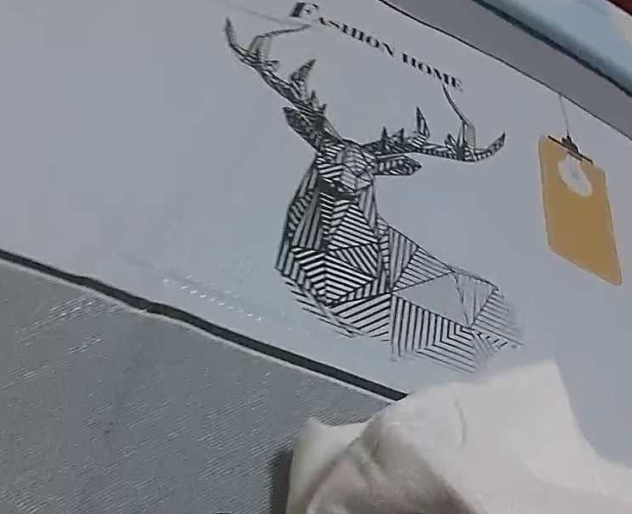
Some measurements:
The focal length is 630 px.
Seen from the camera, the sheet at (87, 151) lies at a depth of 278 millimetres.
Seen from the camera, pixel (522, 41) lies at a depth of 523 millimetres.
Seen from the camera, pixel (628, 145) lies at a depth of 480 millimetres.
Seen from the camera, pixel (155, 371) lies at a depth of 224 millimetres.
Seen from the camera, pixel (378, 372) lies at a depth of 258 millimetres.
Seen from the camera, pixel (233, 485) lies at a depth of 208 millimetres.
